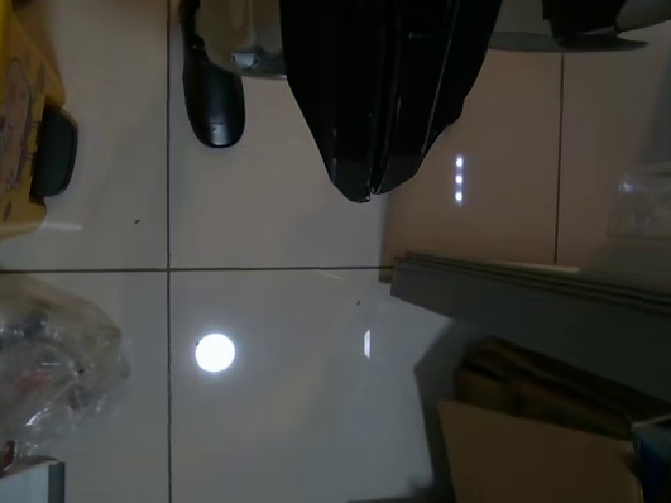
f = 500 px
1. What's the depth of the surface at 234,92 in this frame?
22.0 inches
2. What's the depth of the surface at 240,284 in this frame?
23.9 inches
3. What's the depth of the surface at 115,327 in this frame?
21.2 inches
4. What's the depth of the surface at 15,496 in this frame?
18.5 inches
